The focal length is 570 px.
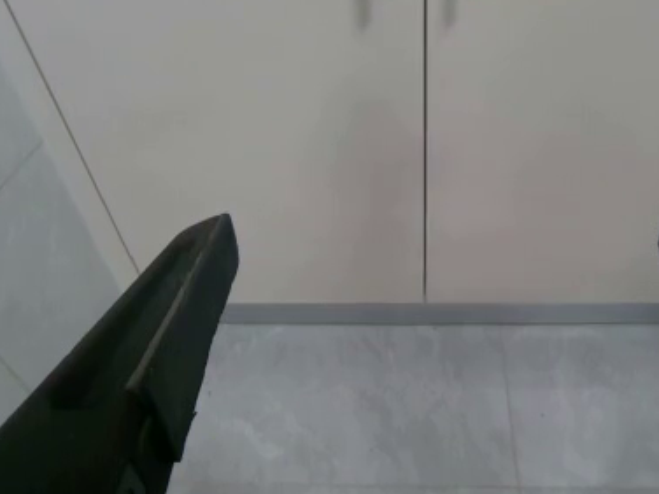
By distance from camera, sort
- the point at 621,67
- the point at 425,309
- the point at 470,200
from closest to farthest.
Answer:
1. the point at 621,67
2. the point at 470,200
3. the point at 425,309

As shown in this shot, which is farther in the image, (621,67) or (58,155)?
(58,155)

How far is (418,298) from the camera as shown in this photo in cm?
87.7

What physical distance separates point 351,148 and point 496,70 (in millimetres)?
192

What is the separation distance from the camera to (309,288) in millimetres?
877

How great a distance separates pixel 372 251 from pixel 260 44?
322 millimetres

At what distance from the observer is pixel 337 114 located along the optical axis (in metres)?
0.666

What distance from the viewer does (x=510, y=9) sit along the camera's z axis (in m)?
0.557

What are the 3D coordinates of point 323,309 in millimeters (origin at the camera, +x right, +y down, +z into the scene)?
(-8, 107, 987)

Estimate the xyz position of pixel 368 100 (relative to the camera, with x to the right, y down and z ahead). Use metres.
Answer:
(0.046, -0.165, 0.649)

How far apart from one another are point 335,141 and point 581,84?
0.287m

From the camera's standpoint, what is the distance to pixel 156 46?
633 mm

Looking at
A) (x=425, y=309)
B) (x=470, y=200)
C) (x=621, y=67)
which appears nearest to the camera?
(x=621, y=67)

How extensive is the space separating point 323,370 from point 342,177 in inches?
14.66

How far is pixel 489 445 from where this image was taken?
2.683 ft

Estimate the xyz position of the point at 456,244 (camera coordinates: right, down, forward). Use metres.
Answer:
(0.179, -0.003, 0.789)

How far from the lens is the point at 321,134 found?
685 millimetres

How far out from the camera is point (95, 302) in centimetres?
84.1

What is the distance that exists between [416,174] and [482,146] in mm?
90

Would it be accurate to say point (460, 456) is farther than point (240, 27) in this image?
Yes

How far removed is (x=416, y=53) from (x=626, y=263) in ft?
1.467

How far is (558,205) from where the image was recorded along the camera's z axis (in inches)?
28.40

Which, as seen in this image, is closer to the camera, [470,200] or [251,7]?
[251,7]
